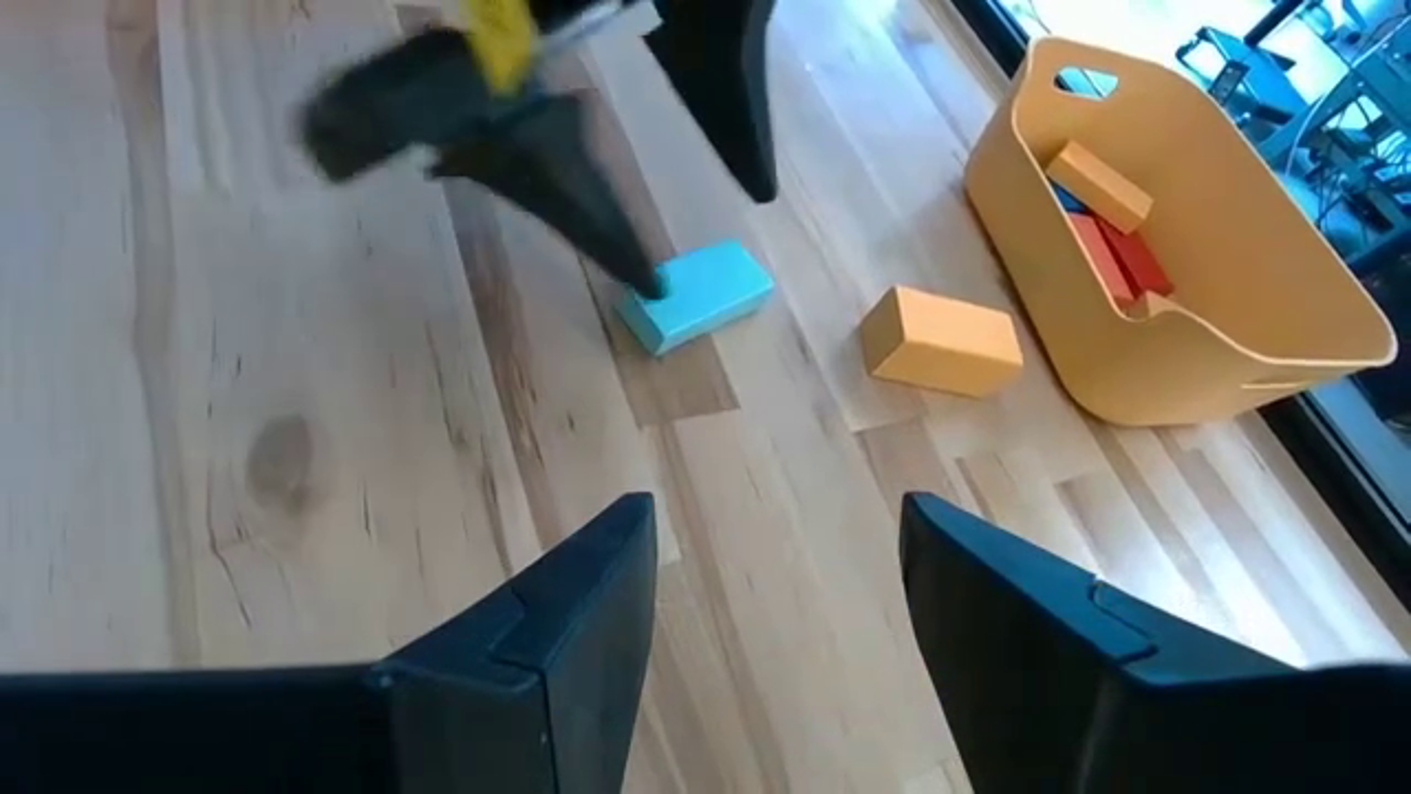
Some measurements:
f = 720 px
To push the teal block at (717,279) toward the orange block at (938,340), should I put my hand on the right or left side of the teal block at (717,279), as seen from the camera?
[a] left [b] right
a
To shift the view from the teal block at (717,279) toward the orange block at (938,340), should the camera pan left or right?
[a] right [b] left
a
